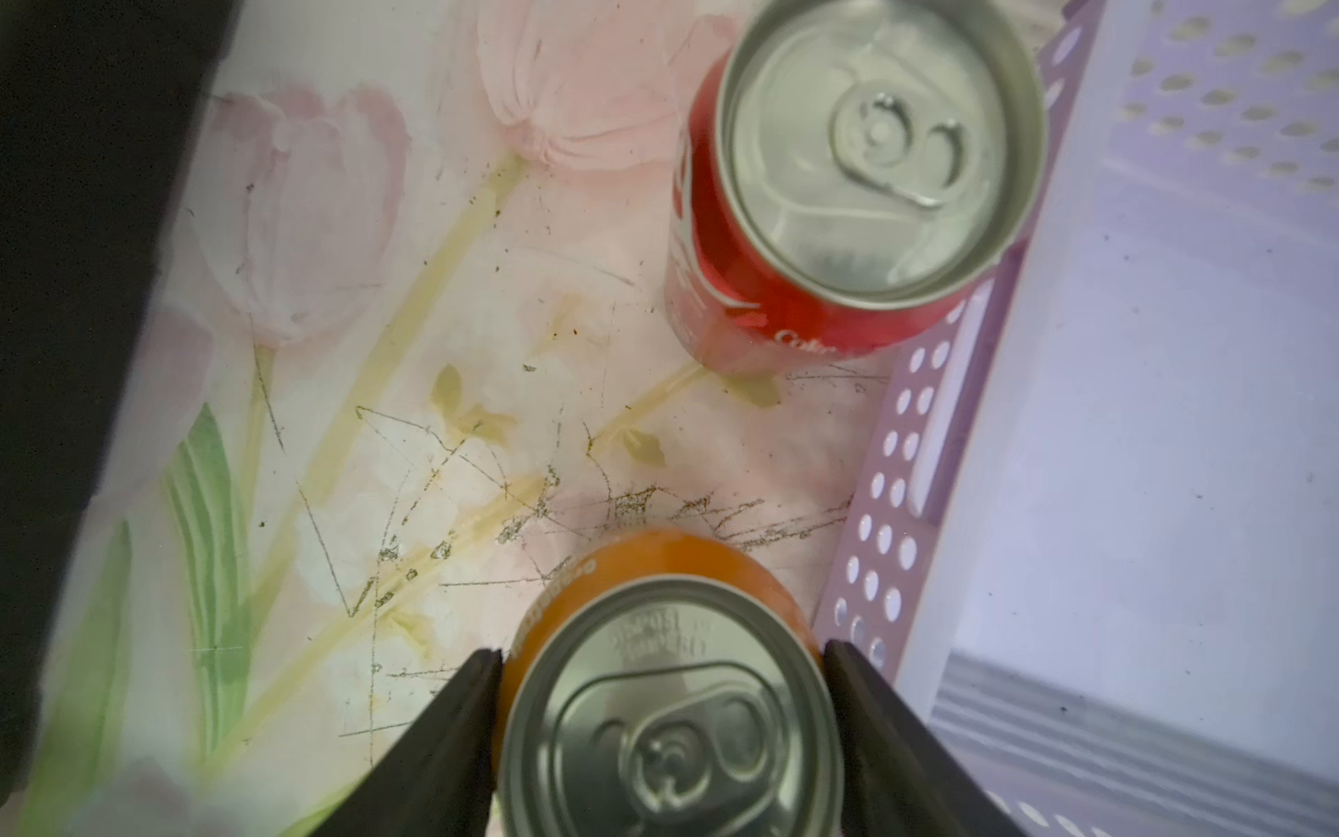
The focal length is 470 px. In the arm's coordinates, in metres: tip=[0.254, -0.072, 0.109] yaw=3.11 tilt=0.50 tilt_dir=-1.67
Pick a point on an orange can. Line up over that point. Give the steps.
Orange can: at (667, 722)
Spot straight below the gripper: (661, 673)
Gap right in the image ≈ 0.000 m
Gap up in the image ≈ 0.000 m
Image right, in the arm's axes = (cos(yaw), sin(yaw)) = (cos(3.11), sin(3.11)) = (-1.000, 0.032)
Image up, in the arm's axes = (-sin(yaw), cos(yaw)) = (-0.032, -1.000)
Move = gap right · image right + gap up · image up = 0.000 · (-1.000, 0.032) + 0.000 · (-0.032, -1.000) = (0.000, 0.000) m
Target = tip + move = (0.254, -0.072) + (0.000, 0.000) = (0.254, -0.072) m
Length of the move = √(0.000² + 0.000²) = 0.000 m
Lined up already (within 0.02 m)? 0.000 < 0.02, so yes
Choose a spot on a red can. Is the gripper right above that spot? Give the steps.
Red can: at (862, 146)
Spot straight below the gripper: (661, 673)
Gap right in the image ≈ 0.032 m
Gap up in the image ≈ 0.090 m
Image right, in the arm's axes = (cos(yaw), sin(yaw)) = (cos(3.11), sin(3.11)) = (-1.000, 0.032)
Image up, in the arm's axes = (-sin(yaw), cos(yaw)) = (-0.032, -1.000)
Move = gap right · image right + gap up · image up = 0.032 · (-1.000, 0.032) + 0.090 · (-0.032, -1.000) = (-0.035, -0.089) m
Target = tip + move = (0.254, -0.072) + (-0.035, -0.089) = (0.219, -0.161) m
Length of the move = √((-0.035)² + (-0.089)²) = 0.096 m
Lined up (within 0.02 m)? 0.096 ≥ 0.02, so no
